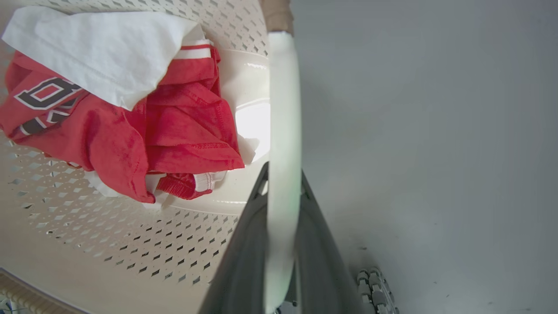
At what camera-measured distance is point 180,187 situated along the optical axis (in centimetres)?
25.5

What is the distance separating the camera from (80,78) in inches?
6.90

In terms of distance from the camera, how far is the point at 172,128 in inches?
8.80

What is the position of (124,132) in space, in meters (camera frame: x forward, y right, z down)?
(0.210, -0.149, -0.020)

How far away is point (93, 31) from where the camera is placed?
0.579 feet

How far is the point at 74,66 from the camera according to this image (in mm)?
175

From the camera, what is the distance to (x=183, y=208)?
282 mm

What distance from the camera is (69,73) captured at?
0.176 metres

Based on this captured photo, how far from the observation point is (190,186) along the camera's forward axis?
25.8 centimetres

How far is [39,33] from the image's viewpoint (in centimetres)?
16.9
